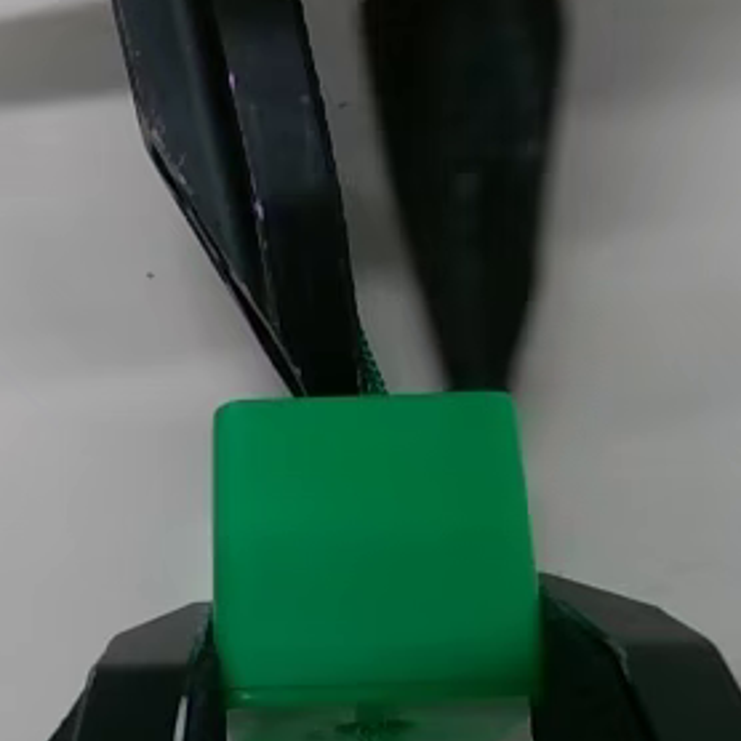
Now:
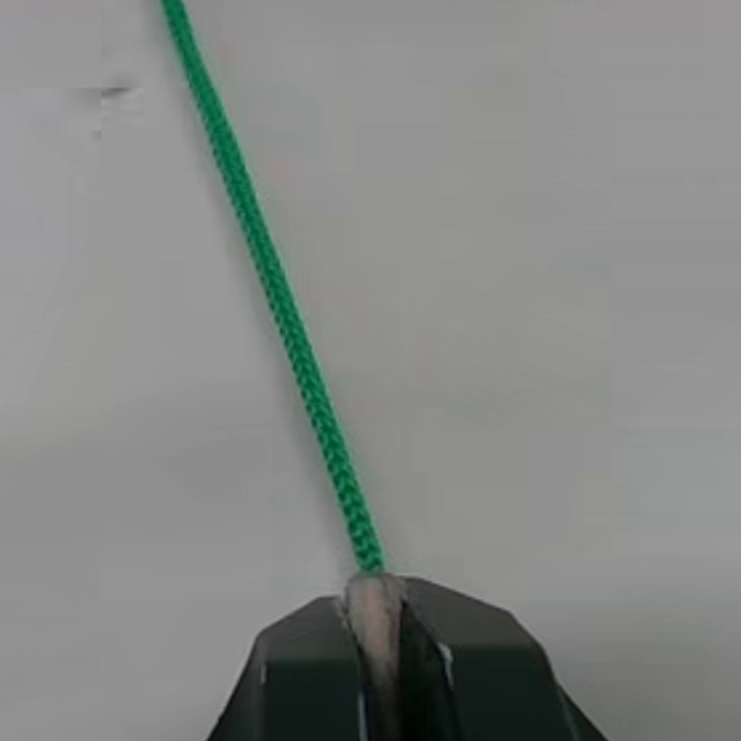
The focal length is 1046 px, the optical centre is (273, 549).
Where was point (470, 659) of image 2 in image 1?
on the gripper
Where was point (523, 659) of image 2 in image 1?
on the gripper
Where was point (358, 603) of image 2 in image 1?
moved
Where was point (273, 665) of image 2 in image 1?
on the gripper
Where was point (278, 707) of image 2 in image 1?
on the gripper
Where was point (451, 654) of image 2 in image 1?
on the gripper
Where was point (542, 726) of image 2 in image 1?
on the gripper
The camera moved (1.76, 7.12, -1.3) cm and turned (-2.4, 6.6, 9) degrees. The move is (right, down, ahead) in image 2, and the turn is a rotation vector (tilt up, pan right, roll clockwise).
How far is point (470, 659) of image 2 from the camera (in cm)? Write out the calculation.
In image 1: it moves with the camera, so can't triangulate
Estimated depth: about 7.4 cm
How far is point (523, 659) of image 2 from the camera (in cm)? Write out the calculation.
In image 1: it moves with the camera, so can't triangulate
Estimated depth: about 7.4 cm
